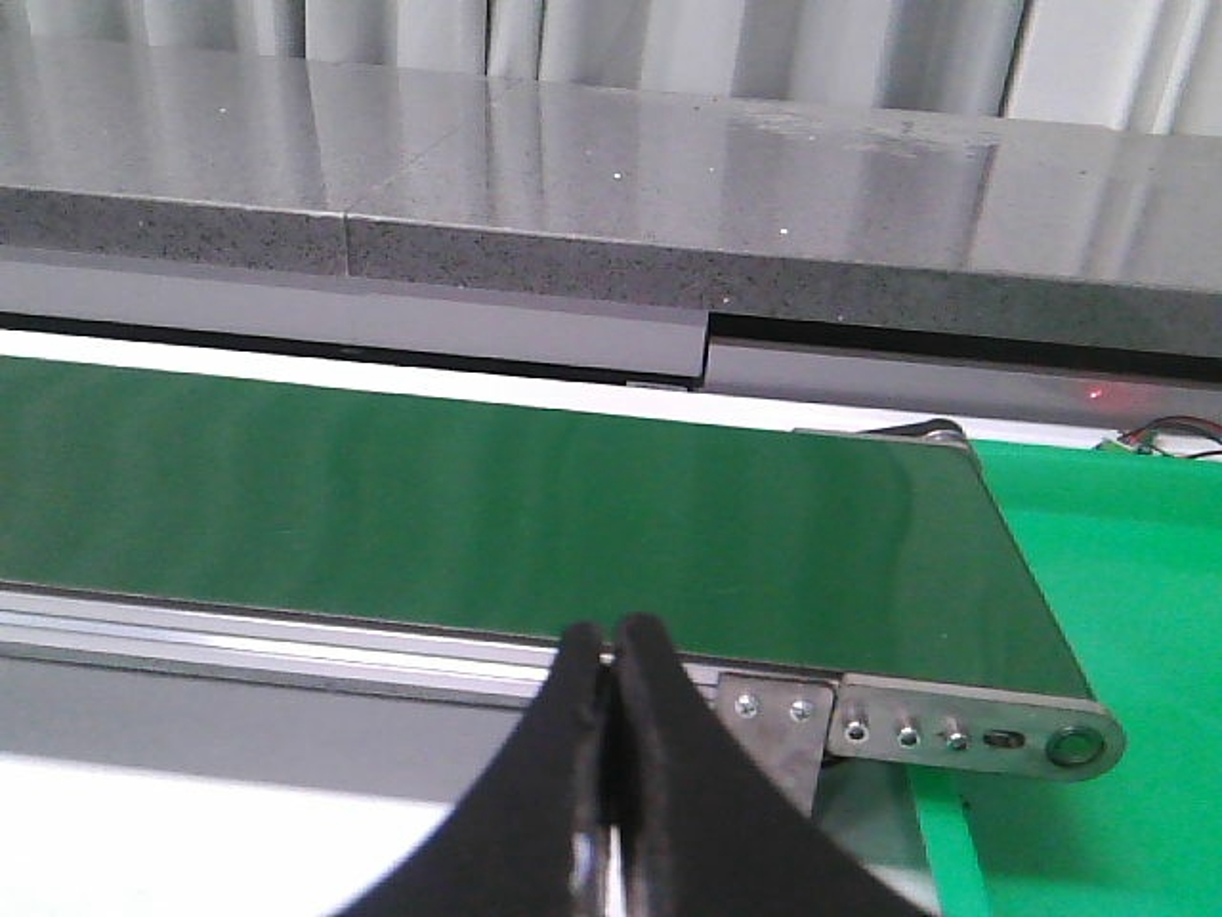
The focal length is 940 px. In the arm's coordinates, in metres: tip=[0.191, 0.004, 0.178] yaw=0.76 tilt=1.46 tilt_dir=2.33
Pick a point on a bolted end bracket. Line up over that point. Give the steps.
Bolted end bracket: pixel (957, 726)
Going straight down, the gripper lands: below the picture
Error right in the picture ~ 0.099 m
Error up in the picture ~ 0.113 m
Picture right, in the arm's axes = (cos(yaw), sin(yaw)) = (cos(0.76), sin(0.76)) = (0.725, 0.689)
Picture up, in the arm's axes = (-sin(yaw), cos(yaw)) = (-0.689, 0.725)
Move = error right * picture right + error up * picture up = 0.099 * (0.725, 0.689) + 0.113 * (-0.689, 0.725) = (-0.006, 0.150) m
New position = tip + move = (0.191, 0.004) + (-0.006, 0.150) = (0.185, 0.154) m
Length of the move = sqrt((-0.006)**2 + 0.150**2) = 0.150 m
Already lined up (within 0.02 m)? 0.150 >= 0.02, so no
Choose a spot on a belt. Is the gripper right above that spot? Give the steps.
Belt: pixel (497, 505)
Going straight down, the gripper lands: below the picture
Error right in the picture ~ -0.041 m
Error up in the picture ~ 0.201 m
Picture right, in the arm's axes = (cos(yaw), sin(yaw)) = (cos(0.76), sin(0.76)) = (0.725, 0.689)
Picture up, in the arm's axes = (-sin(yaw), cos(yaw)) = (-0.689, 0.725)
Move = error right * picture right + error up * picture up = -0.041 * (0.725, 0.689) + 0.201 * (-0.689, 0.725) = (-0.168, 0.117) m
New position = tip + move = (0.191, 0.004) + (-0.168, 0.117) = (0.023, 0.121) m
Length of the move = sqrt((-0.168)**2 + 0.117**2) = 0.205 m
Lined up (within 0.02 m)? 0.205 >= 0.02, so no
